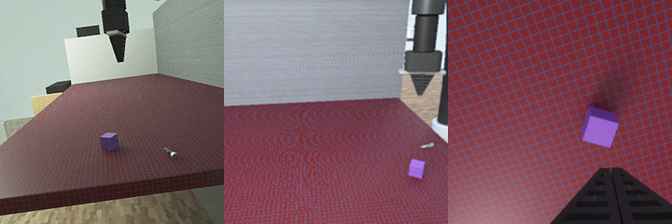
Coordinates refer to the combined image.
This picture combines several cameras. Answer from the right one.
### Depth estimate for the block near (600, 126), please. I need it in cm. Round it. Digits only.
28

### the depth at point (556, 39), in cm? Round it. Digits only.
29

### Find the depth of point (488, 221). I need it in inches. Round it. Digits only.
14

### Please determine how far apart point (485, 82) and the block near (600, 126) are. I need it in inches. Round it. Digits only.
5

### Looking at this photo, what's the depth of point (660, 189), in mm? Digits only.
335

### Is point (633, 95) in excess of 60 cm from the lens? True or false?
False

